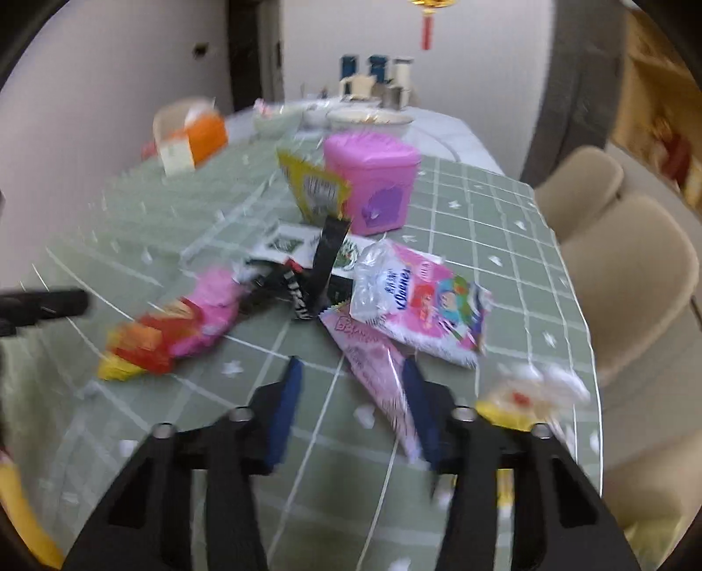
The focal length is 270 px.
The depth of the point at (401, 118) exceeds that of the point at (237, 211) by 17 centimeters.
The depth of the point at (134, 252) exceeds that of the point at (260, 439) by 19 centimeters.
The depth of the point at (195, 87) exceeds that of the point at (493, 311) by 159 centimeters.
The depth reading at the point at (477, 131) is 148 centimeters.
